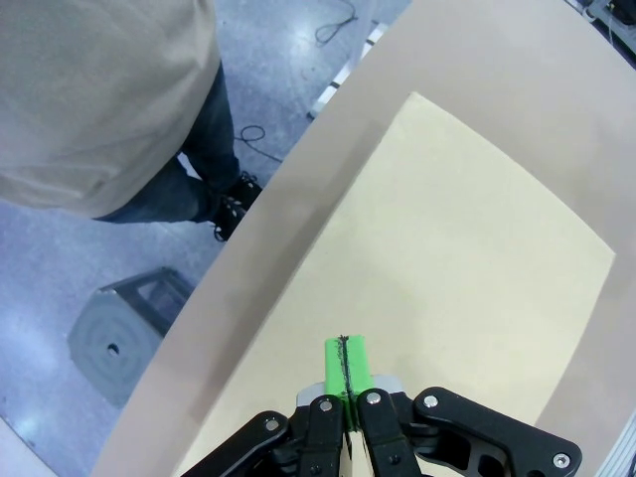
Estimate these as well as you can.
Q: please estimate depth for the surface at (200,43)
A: About 36.7 centimetres
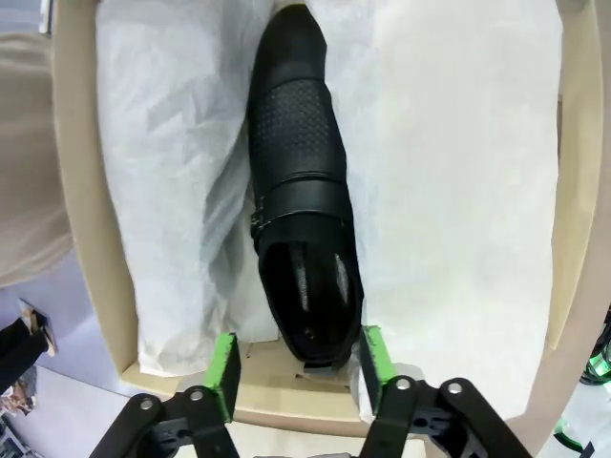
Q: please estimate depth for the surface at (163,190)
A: About 22.6 centimetres
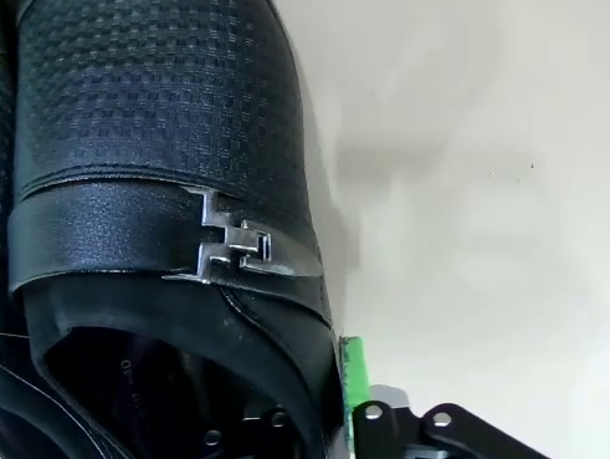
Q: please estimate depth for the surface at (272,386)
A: About 9.7 centimetres
